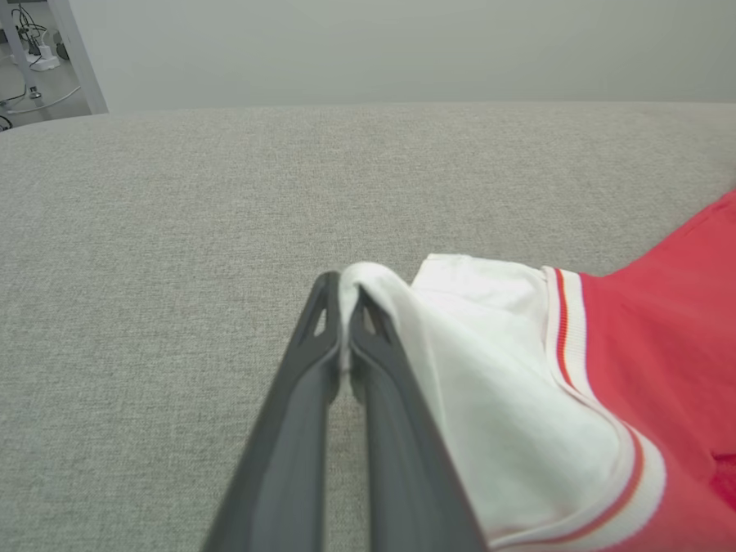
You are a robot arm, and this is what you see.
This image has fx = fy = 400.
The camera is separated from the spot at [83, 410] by 16.2 centimeters.
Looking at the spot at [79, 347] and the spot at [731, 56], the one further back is the spot at [731, 56].
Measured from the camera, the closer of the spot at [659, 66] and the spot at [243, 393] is the spot at [243, 393].
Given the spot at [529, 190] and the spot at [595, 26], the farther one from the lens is the spot at [595, 26].
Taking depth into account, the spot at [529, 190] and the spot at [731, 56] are 66.8 centimeters apart.
